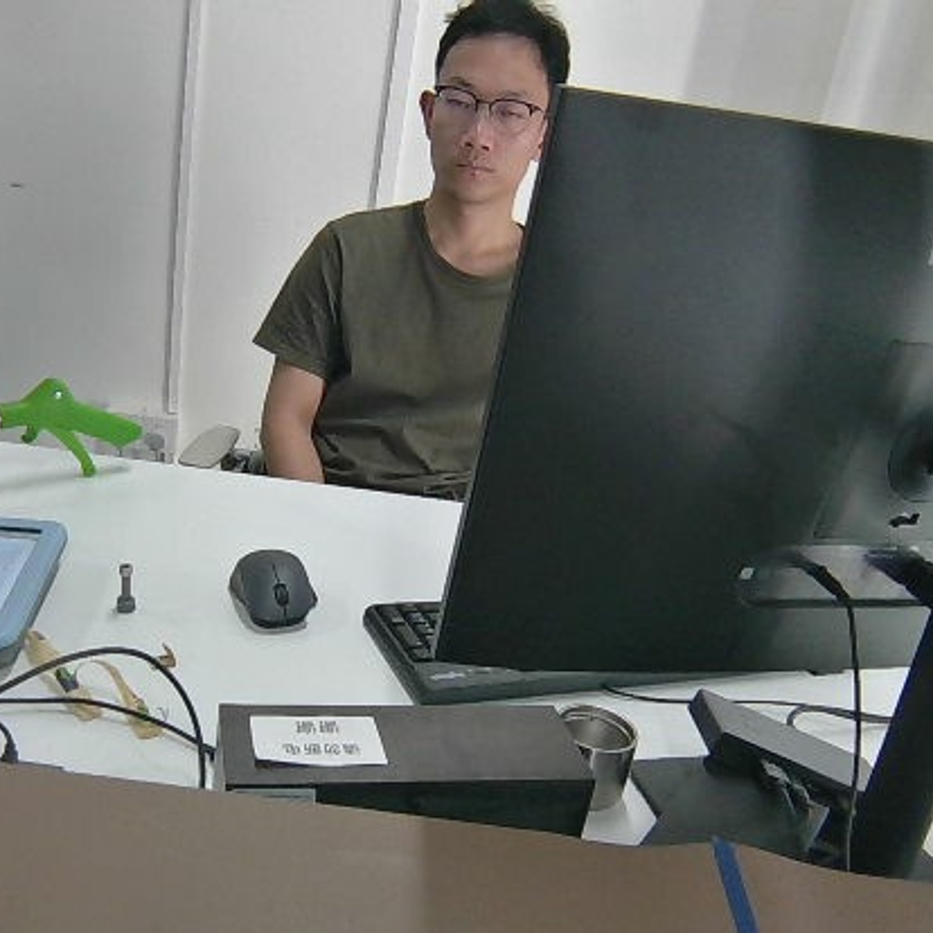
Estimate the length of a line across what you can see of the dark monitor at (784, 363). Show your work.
Real span: about 31.6 cm
Edges: (737, 669), (821, 126)
Span in the image = sqrt((821 - 737)^2 + (669 - 126)^2) = 549 px
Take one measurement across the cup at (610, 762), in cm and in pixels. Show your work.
Real span: about 6.2 cm
Edges: (593, 707), (621, 795)
Span in the image = sqrt((621 - 593)^2 + (795 - 707)^2) = 92 px
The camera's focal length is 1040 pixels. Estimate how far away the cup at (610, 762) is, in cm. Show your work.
Depth = focal length * real span / span in the image = 1040 * 6.2 / 92 = 70.1 cm
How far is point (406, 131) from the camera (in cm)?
218.3
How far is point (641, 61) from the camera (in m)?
2.14
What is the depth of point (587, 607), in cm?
60.4
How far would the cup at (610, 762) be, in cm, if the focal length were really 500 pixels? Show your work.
Depth = focal length * real span / span in the image = 500 * 6.2 / 92 = 33.7 cm
